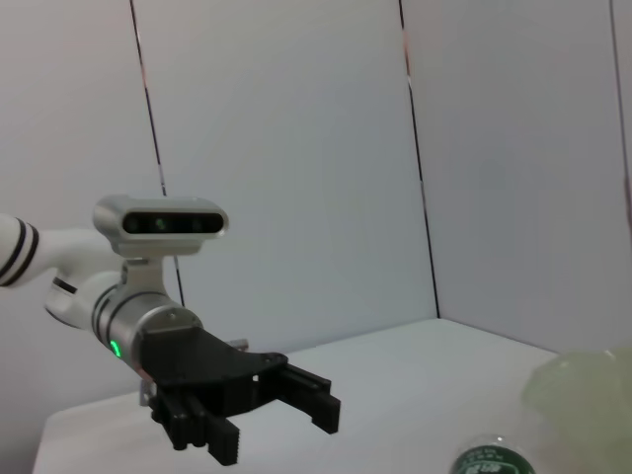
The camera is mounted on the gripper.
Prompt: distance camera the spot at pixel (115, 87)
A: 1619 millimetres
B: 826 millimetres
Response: B: 826 millimetres

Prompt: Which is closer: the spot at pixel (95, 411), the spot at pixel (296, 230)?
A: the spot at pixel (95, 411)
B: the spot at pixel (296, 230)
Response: A: the spot at pixel (95, 411)

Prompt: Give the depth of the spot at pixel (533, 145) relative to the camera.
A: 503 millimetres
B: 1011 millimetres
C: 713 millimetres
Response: C: 713 millimetres

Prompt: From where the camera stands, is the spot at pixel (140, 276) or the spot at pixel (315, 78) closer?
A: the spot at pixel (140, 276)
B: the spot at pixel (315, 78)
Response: A: the spot at pixel (140, 276)

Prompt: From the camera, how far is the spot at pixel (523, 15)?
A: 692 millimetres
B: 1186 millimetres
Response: A: 692 millimetres

